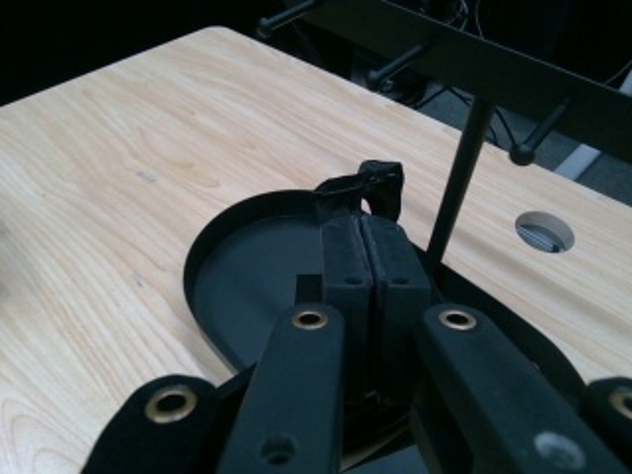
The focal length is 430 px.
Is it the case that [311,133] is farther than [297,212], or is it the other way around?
[311,133]

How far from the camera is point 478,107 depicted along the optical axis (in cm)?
19.7

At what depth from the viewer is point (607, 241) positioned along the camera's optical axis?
36.0 cm

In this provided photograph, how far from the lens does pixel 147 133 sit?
465 mm

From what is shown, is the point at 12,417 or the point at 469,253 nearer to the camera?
the point at 12,417

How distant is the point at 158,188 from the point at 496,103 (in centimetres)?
31.6

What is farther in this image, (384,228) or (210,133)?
(210,133)

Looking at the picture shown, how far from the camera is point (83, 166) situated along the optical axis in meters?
0.43

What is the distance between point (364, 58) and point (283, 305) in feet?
4.97

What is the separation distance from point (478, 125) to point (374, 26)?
0.226 ft

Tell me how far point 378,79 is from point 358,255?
0.11m

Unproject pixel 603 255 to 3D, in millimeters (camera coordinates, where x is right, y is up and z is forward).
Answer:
(239, -16, 350)

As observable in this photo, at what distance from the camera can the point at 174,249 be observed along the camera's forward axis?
0.35 meters

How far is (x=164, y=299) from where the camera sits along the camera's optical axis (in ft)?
1.06

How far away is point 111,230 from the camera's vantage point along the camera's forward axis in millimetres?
371

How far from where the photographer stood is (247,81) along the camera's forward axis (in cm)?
53.8

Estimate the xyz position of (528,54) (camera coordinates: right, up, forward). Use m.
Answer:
(0.780, 0.671, 1.553)
